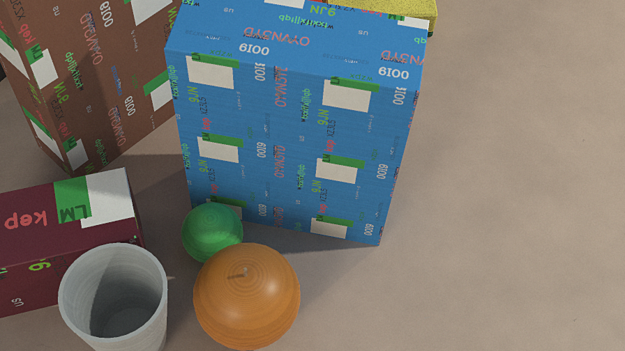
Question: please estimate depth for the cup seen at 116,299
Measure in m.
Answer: The camera is 0.581 m from the cup seen at 116,299.

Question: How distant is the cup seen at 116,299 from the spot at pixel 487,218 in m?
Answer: The distance is about 0.316 m.

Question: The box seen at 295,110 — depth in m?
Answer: Looks like 0.503 m.

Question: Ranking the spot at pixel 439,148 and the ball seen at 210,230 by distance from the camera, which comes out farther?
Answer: Probably the spot at pixel 439,148.

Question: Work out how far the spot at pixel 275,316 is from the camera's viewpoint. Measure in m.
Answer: 0.541 m or so.

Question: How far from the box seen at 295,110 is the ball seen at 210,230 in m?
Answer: approx 0.137 m

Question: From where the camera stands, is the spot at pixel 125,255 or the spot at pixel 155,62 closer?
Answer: Pretty sure it's the spot at pixel 125,255.

